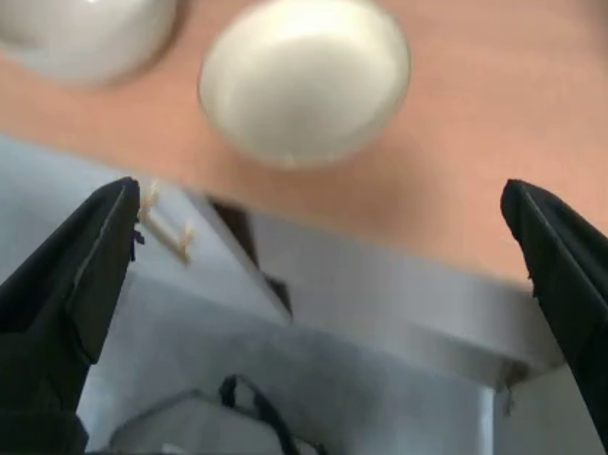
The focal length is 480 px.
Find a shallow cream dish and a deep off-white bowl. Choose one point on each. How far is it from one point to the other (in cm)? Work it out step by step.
Shallow cream dish: pixel (305, 73), depth ~ 34.0 cm
Deep off-white bowl: pixel (75, 3), depth ~ 37.4 cm
Offset across the image ~ 19.0 cm
Depth offset = 37.4 - 34.0 = 3.4 cm
Straight-line distance = sqrt(offset across the image**2 + depth offset**2) = sqrt(19.0**2 + 3.4**2) = 19.3 cm
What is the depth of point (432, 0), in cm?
36.9
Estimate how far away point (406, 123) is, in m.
0.313
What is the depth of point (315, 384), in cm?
94.1
